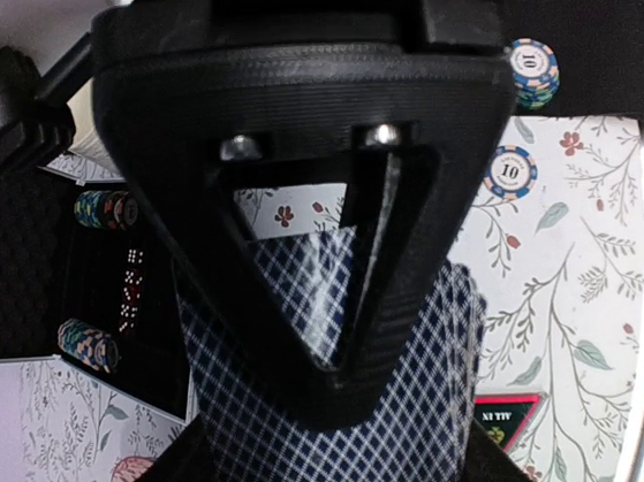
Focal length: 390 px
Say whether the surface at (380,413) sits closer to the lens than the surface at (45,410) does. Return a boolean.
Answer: True
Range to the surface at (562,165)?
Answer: Around 0.237 metres
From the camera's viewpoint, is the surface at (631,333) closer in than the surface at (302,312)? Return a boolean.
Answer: False
